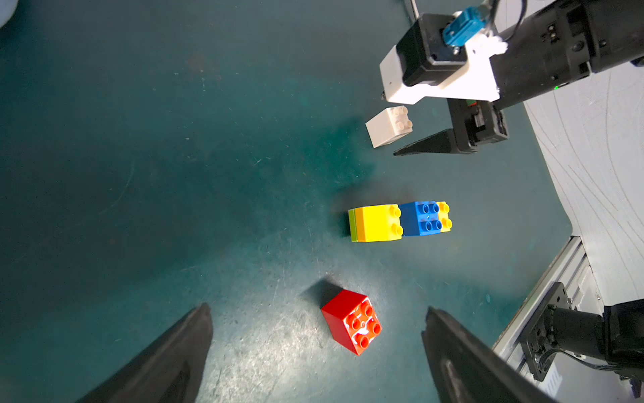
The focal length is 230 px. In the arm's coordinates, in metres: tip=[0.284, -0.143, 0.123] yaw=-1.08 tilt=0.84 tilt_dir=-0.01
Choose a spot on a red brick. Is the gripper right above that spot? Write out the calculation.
Red brick: at (352, 321)
Where the gripper would land: (257, 289)
Offset right in the image ≈ 0.070 m
Offset up in the image ≈ -0.022 m
Image right, in the arm's axes = (cos(yaw), sin(yaw)) = (cos(-1.08), sin(-1.08)) = (0.471, -0.882)
Image up, in the arm's axes = (-sin(yaw), cos(yaw)) = (0.882, 0.471)
Move = offset right · image right + offset up · image up = 0.070 · (0.471, -0.882) + (-0.022) · (0.882, 0.471) = (0.014, -0.072) m
Goal = tip + move = (0.284, -0.143) + (0.014, -0.072) = (0.298, -0.215) m
Distance to move = √(0.014² + (-0.072)²) = 0.073 m
Lined up (within 0.02 m)? 0.073 ≥ 0.02, so no
